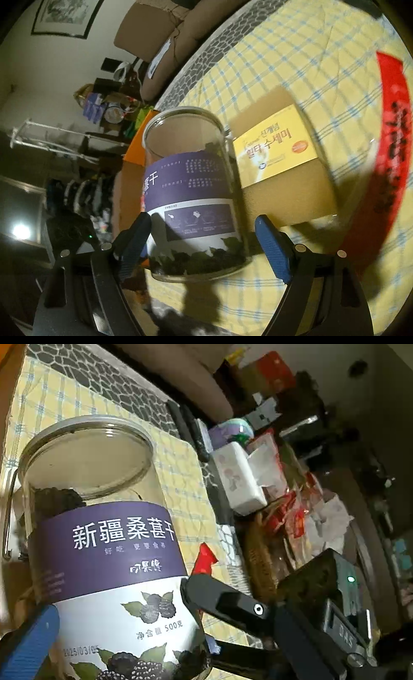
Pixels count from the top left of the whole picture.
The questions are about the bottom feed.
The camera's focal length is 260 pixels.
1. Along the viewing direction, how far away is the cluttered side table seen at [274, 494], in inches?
25.5 in
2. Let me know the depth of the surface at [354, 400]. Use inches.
112.9 in
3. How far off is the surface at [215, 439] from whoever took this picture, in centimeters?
72.5 cm
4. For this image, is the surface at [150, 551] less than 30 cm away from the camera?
yep
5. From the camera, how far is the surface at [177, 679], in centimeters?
9.7 cm
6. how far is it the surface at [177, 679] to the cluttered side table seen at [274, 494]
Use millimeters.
593 mm
